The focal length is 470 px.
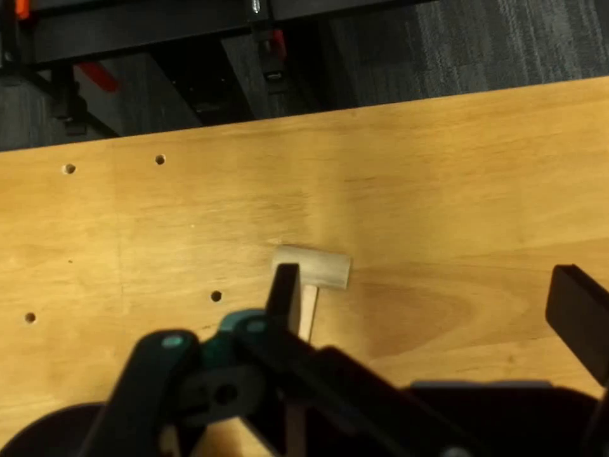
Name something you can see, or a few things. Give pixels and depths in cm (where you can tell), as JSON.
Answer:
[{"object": "mallet", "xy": [320, 267], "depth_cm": 37.0}, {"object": "bowl", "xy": [52, 429]}]

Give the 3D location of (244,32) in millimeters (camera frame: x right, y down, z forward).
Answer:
(-58, -191, 460)

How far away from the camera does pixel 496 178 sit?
39.5 cm

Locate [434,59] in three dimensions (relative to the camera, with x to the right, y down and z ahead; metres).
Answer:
(0.340, -0.441, 1.192)

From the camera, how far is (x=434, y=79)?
3.888 feet

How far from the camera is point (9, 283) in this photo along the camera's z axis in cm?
42.4

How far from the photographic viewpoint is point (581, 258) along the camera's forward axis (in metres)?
0.379

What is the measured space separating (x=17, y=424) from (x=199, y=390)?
0.388 meters

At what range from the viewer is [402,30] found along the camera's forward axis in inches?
47.51

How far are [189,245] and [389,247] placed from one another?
173 millimetres

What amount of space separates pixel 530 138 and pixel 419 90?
0.838 m

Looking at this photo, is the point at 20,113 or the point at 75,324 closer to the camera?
the point at 75,324

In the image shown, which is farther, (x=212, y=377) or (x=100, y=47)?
(x=100, y=47)

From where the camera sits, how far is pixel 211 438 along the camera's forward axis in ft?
1.273

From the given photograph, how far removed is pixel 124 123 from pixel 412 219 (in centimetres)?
102.6

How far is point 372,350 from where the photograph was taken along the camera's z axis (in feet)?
1.263

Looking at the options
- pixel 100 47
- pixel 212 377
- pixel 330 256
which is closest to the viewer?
pixel 212 377

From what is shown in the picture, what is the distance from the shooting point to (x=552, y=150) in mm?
395
